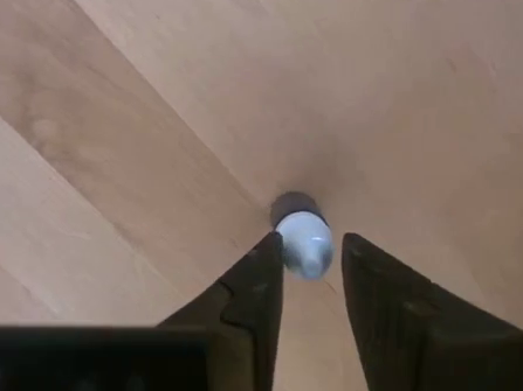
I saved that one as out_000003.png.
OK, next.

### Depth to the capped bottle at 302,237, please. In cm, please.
12.1 centimeters

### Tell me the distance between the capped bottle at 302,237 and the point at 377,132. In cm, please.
5.3 centimeters

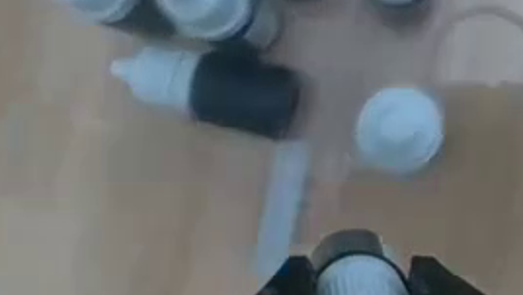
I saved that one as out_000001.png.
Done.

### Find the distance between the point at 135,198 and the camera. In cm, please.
18.8 centimeters

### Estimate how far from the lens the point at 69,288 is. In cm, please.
19.4 centimeters

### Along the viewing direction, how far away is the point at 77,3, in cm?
14.8 centimeters

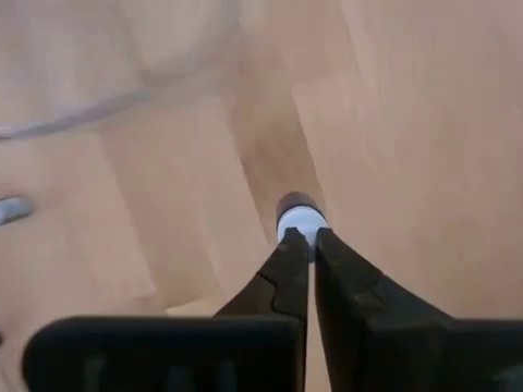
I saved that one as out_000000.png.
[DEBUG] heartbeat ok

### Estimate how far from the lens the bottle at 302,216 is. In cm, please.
11.7 centimeters

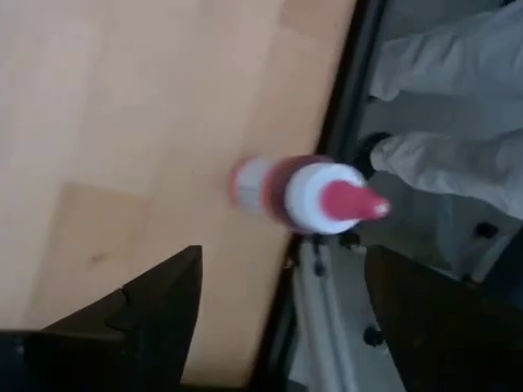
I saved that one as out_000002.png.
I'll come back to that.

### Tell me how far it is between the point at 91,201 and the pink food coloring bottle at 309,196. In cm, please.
12.7 centimeters

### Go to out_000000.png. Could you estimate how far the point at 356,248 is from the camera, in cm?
25.5 centimeters

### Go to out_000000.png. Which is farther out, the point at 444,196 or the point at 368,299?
the point at 444,196

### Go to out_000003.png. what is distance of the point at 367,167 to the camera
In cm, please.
14.5 centimeters

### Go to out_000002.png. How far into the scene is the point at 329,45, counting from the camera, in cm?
24.1 centimeters

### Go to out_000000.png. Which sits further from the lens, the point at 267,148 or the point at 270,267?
the point at 267,148

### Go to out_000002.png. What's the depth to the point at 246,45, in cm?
22.0 centimeters

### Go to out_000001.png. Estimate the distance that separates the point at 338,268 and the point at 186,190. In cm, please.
9.3 centimeters

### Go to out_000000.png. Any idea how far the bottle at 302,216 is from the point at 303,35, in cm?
16.6 centimeters

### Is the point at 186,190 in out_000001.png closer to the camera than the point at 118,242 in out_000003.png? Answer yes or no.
no

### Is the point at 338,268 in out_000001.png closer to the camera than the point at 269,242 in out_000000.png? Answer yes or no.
yes

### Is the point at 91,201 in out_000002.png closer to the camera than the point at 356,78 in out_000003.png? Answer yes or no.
no

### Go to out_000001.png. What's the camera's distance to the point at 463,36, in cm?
16.1 centimeters

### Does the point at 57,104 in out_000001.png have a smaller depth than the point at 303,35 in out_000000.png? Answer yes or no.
yes

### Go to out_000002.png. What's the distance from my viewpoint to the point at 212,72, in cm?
21.4 centimeters

